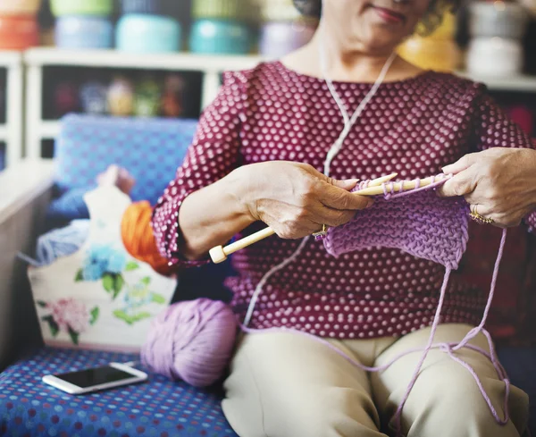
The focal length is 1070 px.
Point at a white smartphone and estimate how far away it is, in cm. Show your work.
Position in the image: (96, 379)
Opposite edges: (43, 382), (146, 373)
Span in the image = sqrt((146 - 43)**2 + (382 - 373)**2) = 103 px
Real span ~ 15.5 cm
Depth = focal length * real span / span in the image = 1070 * 15.5 / 103 = 161.0 cm
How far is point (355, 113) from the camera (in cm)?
160.4
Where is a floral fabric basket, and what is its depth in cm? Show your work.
Position in the image: (100, 287)
Opposite edges: (87, 348), (118, 190)
Span in the image = sqrt((118 - 87)**2 + (348 - 190)**2) = 161 px
Real span ~ 26.4 cm
Depth = focal length * real span / span in the image = 1070 * 26.4 / 161 = 175.5 cm
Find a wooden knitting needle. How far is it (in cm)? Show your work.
Position in the image: (267, 232)
Opposite edges: (212, 257), (397, 173)
Span in the image = sqrt((397 - 212)**2 + (257 - 173)**2) = 203 px
Real span ~ 27.7 cm
Depth = focal length * real span / span in the image = 1070 * 27.7 / 203 = 146.0 cm
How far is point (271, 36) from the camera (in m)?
2.43
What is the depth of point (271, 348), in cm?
154.6
